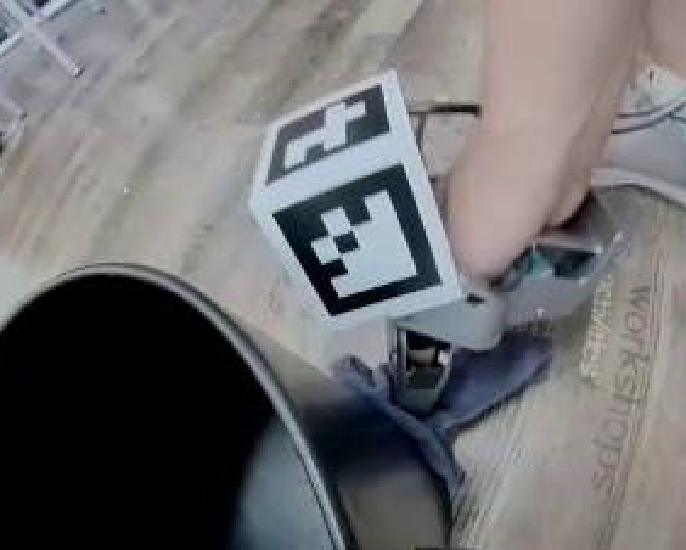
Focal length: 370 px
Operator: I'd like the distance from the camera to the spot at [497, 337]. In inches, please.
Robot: approximately 6.3 in
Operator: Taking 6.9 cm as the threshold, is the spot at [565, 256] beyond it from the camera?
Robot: yep
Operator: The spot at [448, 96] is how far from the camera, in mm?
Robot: approximately 475 mm
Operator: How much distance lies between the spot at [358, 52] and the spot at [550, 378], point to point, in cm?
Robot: approximately 56.7 cm
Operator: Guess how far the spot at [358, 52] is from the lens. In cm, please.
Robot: approximately 58.4 cm
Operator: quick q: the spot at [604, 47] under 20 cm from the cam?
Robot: yep
